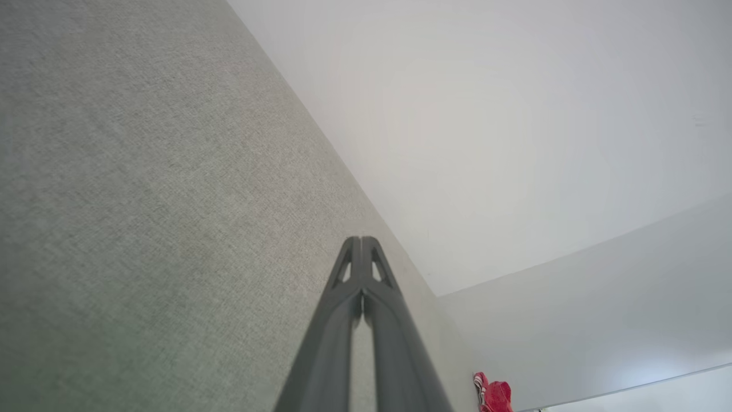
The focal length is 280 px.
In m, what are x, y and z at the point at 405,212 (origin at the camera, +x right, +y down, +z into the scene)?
(0.106, 0.040, 0.739)

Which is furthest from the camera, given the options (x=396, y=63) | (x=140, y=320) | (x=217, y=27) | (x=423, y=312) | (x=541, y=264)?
(x=541, y=264)

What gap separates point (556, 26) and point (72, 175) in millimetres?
639

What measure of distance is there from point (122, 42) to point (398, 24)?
0.455 m

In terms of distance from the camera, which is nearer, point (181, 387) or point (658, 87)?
point (181, 387)

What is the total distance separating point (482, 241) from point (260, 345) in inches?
27.57

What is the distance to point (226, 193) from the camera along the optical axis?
20.6 cm

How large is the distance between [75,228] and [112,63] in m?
0.117

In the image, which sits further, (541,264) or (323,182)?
(541,264)

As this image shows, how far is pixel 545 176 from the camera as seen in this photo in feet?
2.104

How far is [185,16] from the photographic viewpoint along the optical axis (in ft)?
0.869

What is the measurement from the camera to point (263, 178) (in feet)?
0.816

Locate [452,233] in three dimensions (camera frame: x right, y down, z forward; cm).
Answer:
(23.5, 9.7, 75.9)

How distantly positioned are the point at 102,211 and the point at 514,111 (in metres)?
0.644

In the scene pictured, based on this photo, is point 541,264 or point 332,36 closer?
point 332,36

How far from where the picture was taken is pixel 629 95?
50.8cm

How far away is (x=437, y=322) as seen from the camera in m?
0.476

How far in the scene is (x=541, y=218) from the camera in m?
0.707

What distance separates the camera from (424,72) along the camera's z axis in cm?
55.5

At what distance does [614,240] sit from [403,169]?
590 millimetres

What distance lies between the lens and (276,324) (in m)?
0.194

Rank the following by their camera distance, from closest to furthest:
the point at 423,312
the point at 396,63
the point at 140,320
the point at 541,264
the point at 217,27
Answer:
the point at 140,320 → the point at 217,27 → the point at 423,312 → the point at 396,63 → the point at 541,264

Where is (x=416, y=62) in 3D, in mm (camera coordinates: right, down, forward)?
(100, -265, 548)
